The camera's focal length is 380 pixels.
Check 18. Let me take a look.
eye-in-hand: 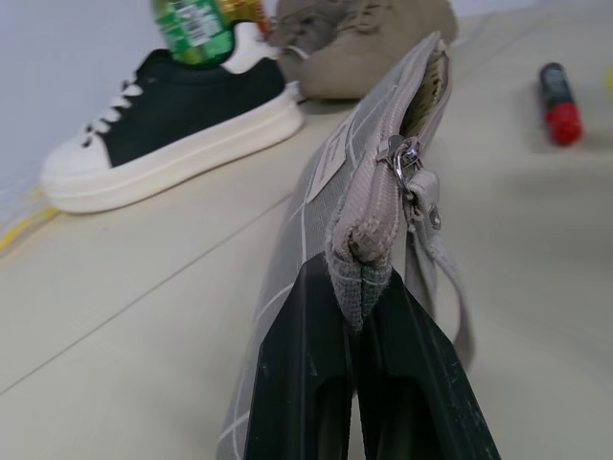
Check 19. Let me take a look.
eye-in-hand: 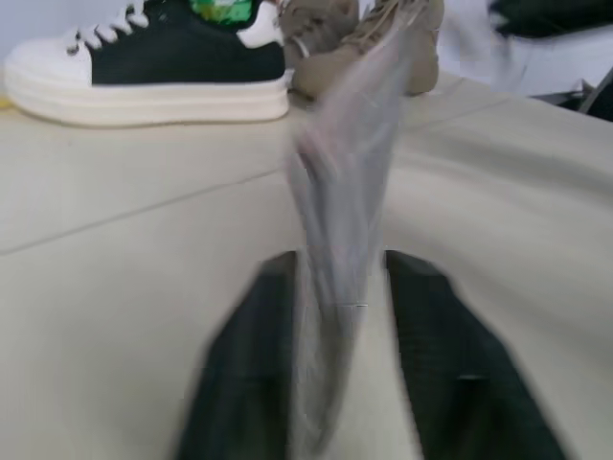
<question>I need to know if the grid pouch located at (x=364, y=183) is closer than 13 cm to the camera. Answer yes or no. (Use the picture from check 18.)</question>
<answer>Yes.</answer>
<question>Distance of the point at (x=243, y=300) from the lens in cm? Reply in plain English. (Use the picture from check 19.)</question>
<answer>The distance from the camera to the point at (x=243, y=300) is 7.8 cm.</answer>
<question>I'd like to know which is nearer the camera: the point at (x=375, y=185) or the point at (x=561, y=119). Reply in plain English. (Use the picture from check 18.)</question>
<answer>The nearer to the camera, of the point at (x=375, y=185) and the point at (x=561, y=119), is the point at (x=375, y=185).</answer>
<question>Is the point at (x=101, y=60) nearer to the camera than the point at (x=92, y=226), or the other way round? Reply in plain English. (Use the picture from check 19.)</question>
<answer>In the depth comparison of the point at (x=92, y=226) and the point at (x=101, y=60), the closer one is the point at (x=92, y=226).</answer>
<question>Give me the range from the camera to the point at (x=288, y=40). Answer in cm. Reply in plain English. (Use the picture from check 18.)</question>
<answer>The z-distance from the camera to the point at (x=288, y=40) is 44.3 cm.</answer>
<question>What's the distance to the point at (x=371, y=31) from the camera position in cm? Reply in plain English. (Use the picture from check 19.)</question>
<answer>The estimated depth of the point at (x=371, y=31) from the camera is 43.0 cm.</answer>
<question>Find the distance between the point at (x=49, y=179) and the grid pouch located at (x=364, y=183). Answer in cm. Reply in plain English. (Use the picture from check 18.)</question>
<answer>Measured in 3D, the distance from the point at (x=49, y=179) to the grid pouch located at (x=364, y=183) is 37.2 cm.</answer>
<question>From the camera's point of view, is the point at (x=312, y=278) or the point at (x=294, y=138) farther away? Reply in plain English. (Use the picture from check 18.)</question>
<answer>Comparing the point at (x=294, y=138) with the point at (x=312, y=278), the object at greater depth is the point at (x=294, y=138).</answer>
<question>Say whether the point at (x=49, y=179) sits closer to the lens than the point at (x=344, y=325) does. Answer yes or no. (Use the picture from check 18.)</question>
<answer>No.</answer>
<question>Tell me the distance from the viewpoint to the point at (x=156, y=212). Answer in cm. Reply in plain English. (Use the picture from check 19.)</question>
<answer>The range from the camera to the point at (x=156, y=212) is 24.4 cm.</answer>
